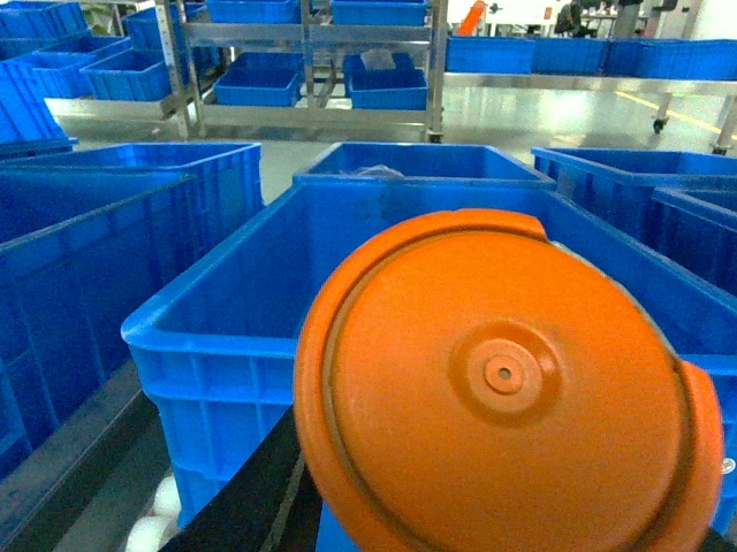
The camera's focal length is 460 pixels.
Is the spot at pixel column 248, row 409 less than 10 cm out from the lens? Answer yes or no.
no
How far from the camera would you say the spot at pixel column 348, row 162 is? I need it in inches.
40.1 in
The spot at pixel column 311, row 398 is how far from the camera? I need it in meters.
0.066 m
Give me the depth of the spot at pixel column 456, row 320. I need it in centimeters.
6.4 cm
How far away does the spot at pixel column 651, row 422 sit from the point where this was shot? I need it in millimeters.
63 mm
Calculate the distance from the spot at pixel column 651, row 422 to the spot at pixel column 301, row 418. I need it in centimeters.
4.9 cm
